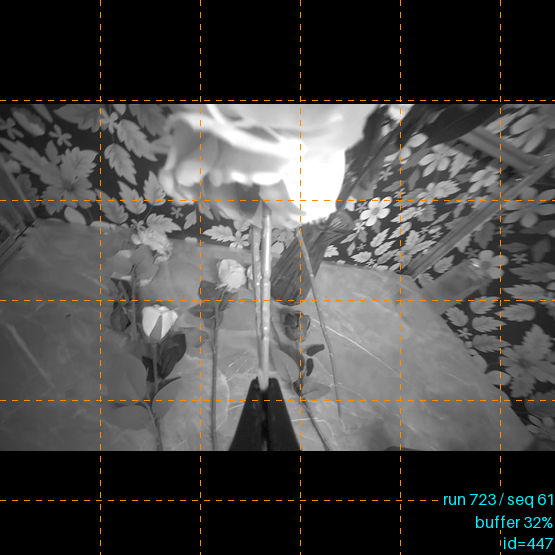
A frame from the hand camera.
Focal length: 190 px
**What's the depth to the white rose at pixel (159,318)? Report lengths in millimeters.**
about 319 millimeters

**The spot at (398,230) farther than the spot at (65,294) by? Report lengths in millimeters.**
about 299 millimeters

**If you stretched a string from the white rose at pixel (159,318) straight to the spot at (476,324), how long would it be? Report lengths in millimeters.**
about 904 millimeters

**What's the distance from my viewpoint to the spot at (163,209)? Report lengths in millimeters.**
about 471 millimeters

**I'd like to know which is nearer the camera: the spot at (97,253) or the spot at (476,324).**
the spot at (97,253)

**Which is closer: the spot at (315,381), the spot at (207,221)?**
the spot at (315,381)

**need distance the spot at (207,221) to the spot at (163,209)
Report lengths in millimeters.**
about 104 millimeters

